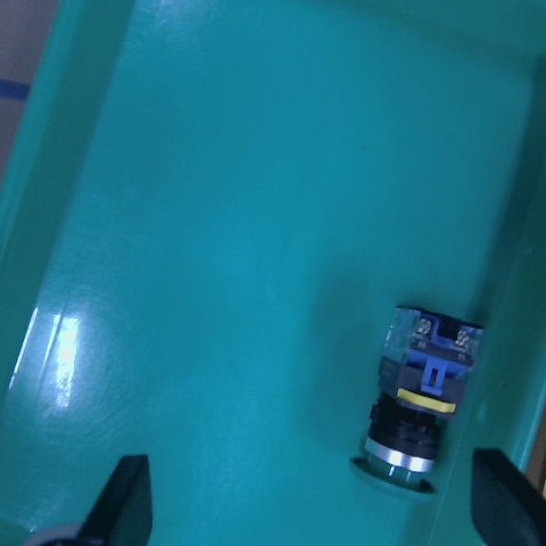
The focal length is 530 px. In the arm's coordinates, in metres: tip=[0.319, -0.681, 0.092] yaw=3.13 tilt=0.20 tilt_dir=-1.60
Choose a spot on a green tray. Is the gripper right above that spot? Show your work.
Green tray: pixel (241, 176)
Where the gripper would land: (294, 412)
Error right in the image ≈ -0.023 m
Error up in the image ≈ 0.112 m
Image right, in the arm's axes = (cos(yaw), sin(yaw)) = (cos(3.13), sin(3.13)) = (-1.000, 0.012)
Image up, in the arm's axes = (-sin(yaw), cos(yaw)) = (-0.012, -1.000)
Move = error right · image right + error up · image up = -0.023 · (-1.000, 0.012) + 0.112 · (-0.012, -1.000) = (0.022, -0.112) m
Goal = tip + move = (0.319, -0.681) + (0.022, -0.112) = (0.341, -0.793) m
Length of the move = √(0.022² + (-0.112)²) = 0.114 m
Lined up (within 0.02 m)? 0.114 ≥ 0.02, so no
